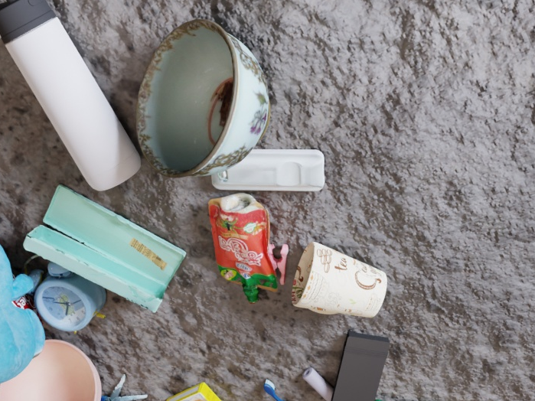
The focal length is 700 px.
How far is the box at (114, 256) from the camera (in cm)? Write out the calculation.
Opposite edges: (44, 216), (170, 282)
Real size ≈ 18.2 cm
Size in the image = √((170 - 44)² + (282 - 216)²) = 142 px
Depth = focal length × real size / size in the image = 700 × 18.2 / 142 = 89.7 cm
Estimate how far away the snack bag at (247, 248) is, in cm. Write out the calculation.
Opposite edges: (234, 194), (252, 302)
Real size ≈ 13.8 cm
Size in the image = √((252 - 234)² + (302 - 194)²) = 109 px
Depth = focal length × real size / size in the image = 700 × 13.8 / 109 = 88.6 cm
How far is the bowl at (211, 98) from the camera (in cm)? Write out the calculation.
Opposite edges: (202, 19), (202, 176)
Real size ≈ 16.5 cm
Size in the image = 176 - 19 = 157 px
Depth = focal length × real size / size in the image = 700 × 16.5 / 157 = 73.6 cm
